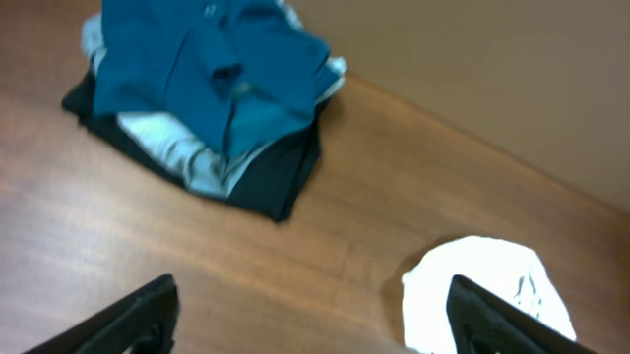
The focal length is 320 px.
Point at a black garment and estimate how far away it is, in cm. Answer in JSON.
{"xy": [272, 181], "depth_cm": 38.8}
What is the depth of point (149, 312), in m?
0.08
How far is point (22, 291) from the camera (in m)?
0.30
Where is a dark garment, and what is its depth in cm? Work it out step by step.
Position in the image: (193, 47)
Endpoints: (98, 76), (318, 76)
Size in the image = 318 - 98 = 220 px
Real size ≈ 24.2 cm
Depth = focal length * real size / size in the image = 320 * 24.2 / 220 = 35.2 cm
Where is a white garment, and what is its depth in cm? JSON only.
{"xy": [497, 262], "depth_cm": 44.9}
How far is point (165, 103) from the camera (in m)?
0.34
